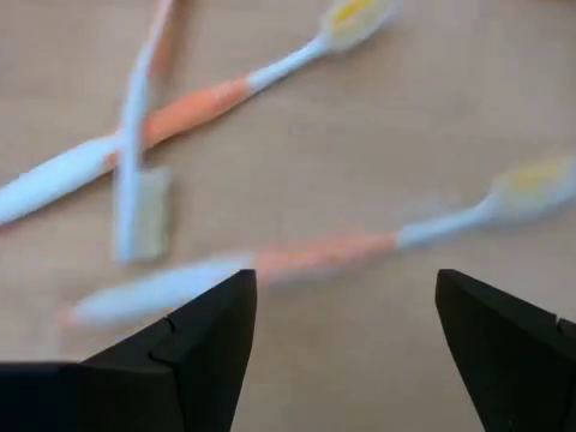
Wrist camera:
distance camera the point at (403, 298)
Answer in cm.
I'd estimate 12.8cm.

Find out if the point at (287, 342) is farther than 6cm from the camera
yes

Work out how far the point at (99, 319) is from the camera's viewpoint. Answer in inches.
I'd say 5.3in.

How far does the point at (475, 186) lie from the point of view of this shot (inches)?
Roughly 5.3in from the viewpoint.

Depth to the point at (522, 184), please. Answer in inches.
About 5.3in from the camera.

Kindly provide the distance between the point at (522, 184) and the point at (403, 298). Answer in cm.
The distance is about 6.0cm.

